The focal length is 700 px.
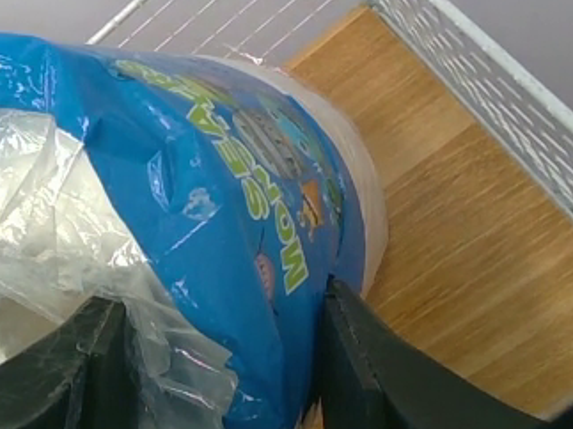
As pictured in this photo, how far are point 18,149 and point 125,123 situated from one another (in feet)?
0.058

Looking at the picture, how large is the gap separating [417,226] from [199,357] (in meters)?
0.144

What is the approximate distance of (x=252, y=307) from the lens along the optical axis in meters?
0.105

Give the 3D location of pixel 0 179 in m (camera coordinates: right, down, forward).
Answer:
(-0.045, -0.005, 0.107)

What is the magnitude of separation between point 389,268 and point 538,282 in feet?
0.157

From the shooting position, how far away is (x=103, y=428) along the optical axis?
0.314ft

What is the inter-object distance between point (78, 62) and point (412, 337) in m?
0.149

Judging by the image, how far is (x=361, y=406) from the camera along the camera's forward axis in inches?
3.62

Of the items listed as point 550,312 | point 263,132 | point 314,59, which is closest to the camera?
point 263,132

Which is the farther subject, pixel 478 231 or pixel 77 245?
pixel 478 231

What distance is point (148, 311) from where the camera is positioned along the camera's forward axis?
4.19 inches

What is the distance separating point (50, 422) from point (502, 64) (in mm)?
131

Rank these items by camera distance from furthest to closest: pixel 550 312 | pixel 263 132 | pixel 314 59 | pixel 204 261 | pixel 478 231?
1. pixel 314 59
2. pixel 478 231
3. pixel 550 312
4. pixel 263 132
5. pixel 204 261

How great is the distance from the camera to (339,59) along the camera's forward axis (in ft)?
0.965

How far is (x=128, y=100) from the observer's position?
0.106 metres

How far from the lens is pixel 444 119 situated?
0.823 ft

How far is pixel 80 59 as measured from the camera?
4.05 inches

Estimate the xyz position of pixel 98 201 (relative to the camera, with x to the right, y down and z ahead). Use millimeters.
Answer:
(-29, -2, 104)

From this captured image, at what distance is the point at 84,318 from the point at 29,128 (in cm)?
3.1

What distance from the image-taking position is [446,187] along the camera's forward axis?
237mm

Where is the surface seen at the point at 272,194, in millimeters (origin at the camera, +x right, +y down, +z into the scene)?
(-3, -4, 120)

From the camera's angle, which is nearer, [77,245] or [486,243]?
[77,245]
